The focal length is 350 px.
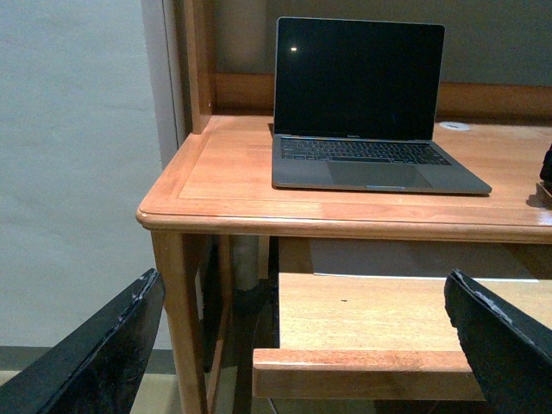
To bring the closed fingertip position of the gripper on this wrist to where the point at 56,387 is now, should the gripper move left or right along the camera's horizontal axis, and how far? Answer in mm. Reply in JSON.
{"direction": "left", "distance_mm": 47}

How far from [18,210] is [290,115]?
59.4 centimetres

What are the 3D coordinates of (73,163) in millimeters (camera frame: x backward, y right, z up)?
(-658, -389, 94)

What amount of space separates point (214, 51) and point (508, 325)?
0.782 meters

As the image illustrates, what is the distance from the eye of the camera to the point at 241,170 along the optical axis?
0.493m

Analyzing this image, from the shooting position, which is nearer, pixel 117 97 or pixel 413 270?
pixel 413 270

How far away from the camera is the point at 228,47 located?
0.757 meters

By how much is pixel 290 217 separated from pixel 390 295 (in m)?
0.137

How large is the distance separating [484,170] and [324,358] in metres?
0.419

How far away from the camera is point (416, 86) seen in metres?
0.602

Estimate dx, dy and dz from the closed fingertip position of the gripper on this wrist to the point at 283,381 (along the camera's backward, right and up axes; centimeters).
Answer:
(-18.1, -0.3, -11.9)

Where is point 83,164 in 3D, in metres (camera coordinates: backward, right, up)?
(-0.660, -0.371, 0.092)

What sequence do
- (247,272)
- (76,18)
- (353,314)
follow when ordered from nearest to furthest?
(353,314) → (76,18) → (247,272)

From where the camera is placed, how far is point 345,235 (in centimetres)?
38.9

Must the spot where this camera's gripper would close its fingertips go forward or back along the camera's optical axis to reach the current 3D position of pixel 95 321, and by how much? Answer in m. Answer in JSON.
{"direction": "back", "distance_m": 0.026}

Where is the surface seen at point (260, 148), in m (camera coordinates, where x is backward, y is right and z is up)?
(-0.567, -0.024, 0.104)

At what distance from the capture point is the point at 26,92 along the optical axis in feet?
1.929

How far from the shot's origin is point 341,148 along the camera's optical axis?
1.835 feet

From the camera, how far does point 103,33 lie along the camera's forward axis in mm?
549

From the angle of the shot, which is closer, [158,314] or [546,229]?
[158,314]

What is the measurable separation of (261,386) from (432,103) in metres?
0.553

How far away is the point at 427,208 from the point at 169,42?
517 millimetres

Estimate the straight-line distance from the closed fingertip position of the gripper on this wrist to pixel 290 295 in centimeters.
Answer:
27.2

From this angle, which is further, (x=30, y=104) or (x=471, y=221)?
(x=30, y=104)

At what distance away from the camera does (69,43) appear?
0.554m

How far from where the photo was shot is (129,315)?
7.9 centimetres

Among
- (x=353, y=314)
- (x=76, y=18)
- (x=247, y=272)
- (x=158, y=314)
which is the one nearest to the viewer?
(x=158, y=314)
